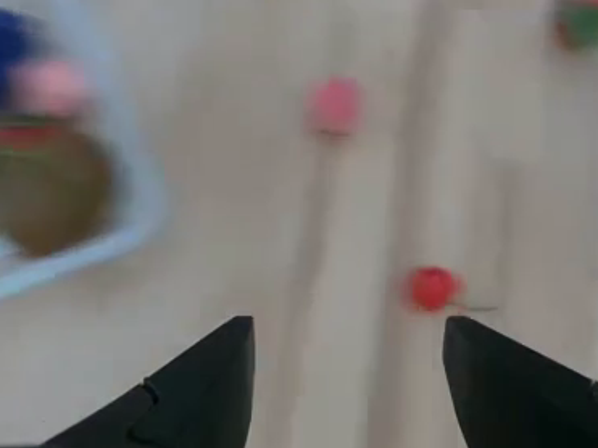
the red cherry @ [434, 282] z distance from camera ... 29 centimeters.
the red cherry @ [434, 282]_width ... 3 centimeters.
